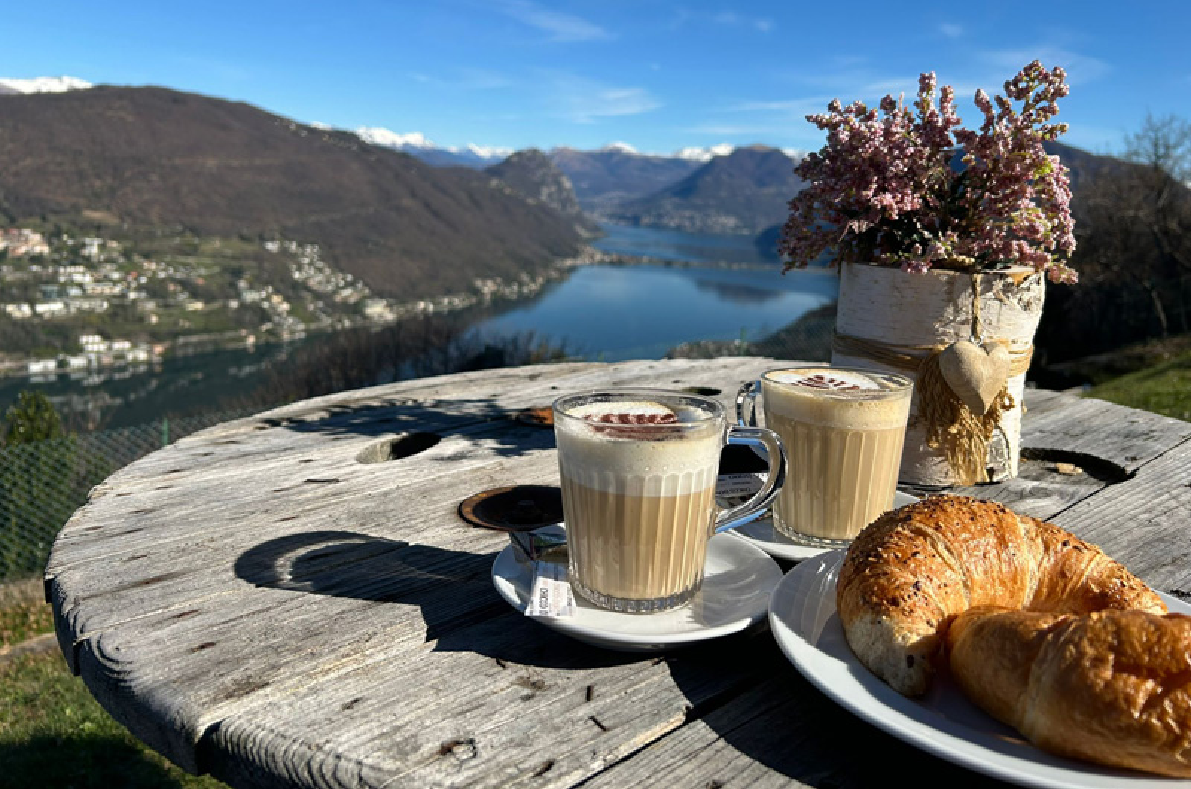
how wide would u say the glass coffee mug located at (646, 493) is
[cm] About 11.9 centimeters.
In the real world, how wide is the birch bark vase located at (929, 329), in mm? Best guess: 162 millimeters.
